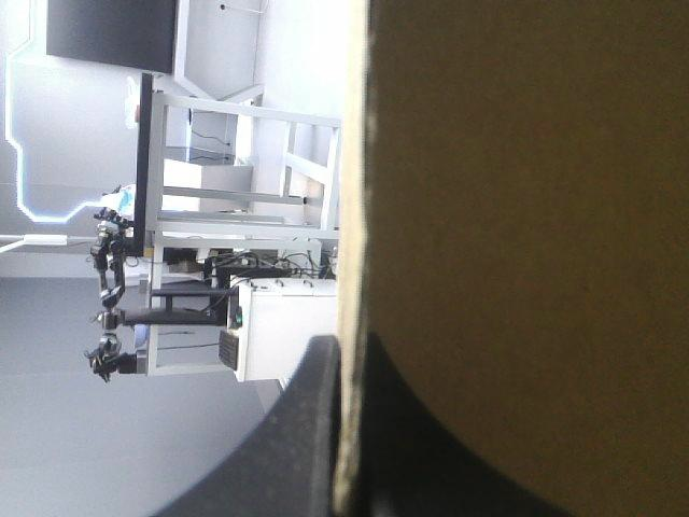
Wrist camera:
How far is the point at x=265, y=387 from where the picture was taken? 3.59 m
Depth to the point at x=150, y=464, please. 2.79 m
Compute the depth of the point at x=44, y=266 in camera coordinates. 4.32 m
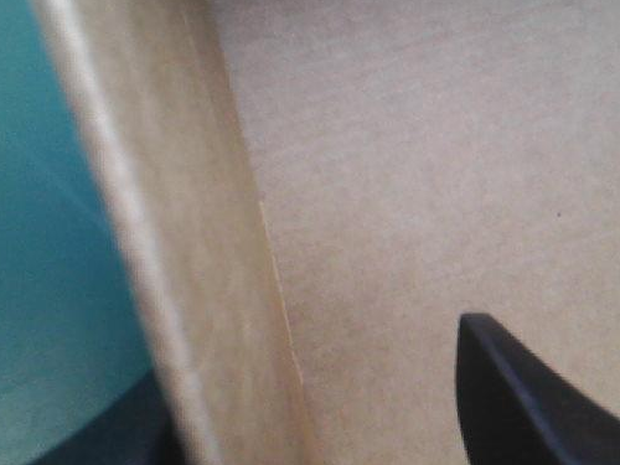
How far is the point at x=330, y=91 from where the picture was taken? 0.19 m
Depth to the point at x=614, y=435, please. 0.08 m
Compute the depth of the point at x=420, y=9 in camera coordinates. 0.19 m
